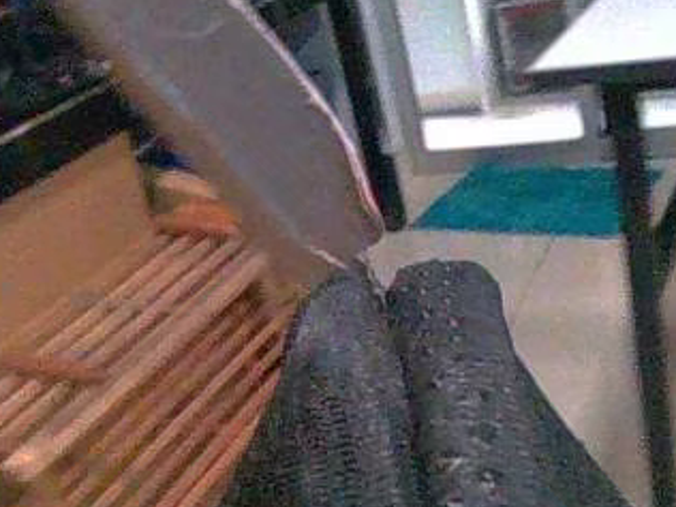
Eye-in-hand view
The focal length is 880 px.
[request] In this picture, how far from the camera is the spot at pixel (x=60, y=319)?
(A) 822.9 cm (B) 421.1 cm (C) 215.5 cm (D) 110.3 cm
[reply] (D) 110.3 cm
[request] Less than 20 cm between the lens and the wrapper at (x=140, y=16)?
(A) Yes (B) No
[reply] (A) Yes
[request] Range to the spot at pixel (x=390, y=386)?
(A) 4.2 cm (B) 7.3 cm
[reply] (B) 7.3 cm
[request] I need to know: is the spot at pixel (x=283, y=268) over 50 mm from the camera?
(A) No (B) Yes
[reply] (B) Yes
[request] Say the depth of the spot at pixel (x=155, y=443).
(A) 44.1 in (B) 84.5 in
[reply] (A) 44.1 in
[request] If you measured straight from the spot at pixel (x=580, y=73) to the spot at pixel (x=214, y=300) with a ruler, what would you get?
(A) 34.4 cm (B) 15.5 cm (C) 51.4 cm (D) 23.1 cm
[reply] (C) 51.4 cm
